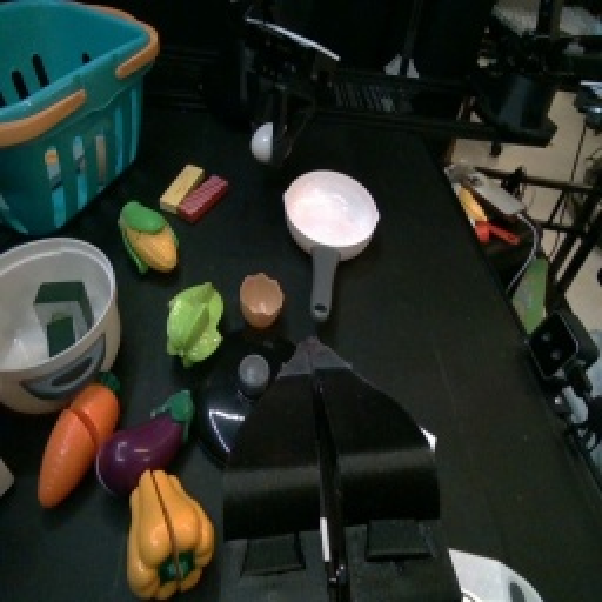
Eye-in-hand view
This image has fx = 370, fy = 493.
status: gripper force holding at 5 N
If I drew a straight line from the pan near column 328, row 212 to the egg near column 269, row 142, how long would it be? Answer in m. Number only.
0.10
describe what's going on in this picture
a black gripper hovers over a dark table scattered with toy vegetables and play cookware, with a teal basket in the corner.
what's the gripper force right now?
5 N
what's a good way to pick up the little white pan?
grip it by the grey handle and keep it level as you lift.
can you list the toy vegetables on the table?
corn, carrot, eggplant, a yellow-orange pepper and a leafy green piece
the egg near column 269, row 142 or the small brown cup near column 259, row 299 nearer to camera
small brown cup
The white bowl near column 17, row 382 — depth? Answer in m. Number only.
0.26
